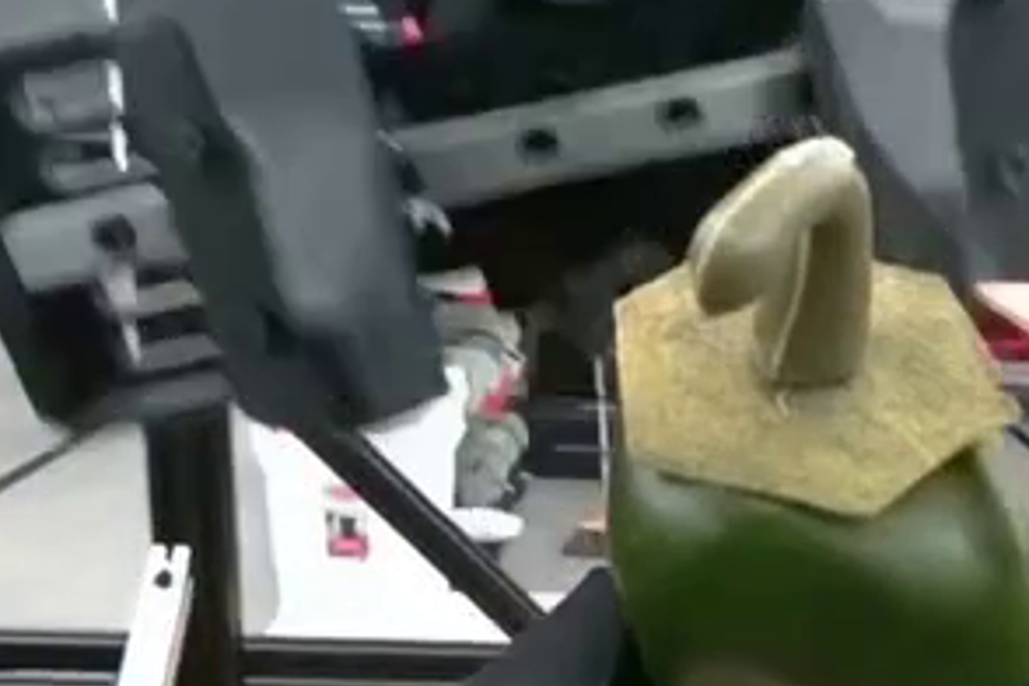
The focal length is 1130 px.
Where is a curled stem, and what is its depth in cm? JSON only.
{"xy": [831, 292], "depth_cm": 7.6}
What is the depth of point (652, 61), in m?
0.165
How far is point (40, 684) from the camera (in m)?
0.616
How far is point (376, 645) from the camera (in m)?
0.669
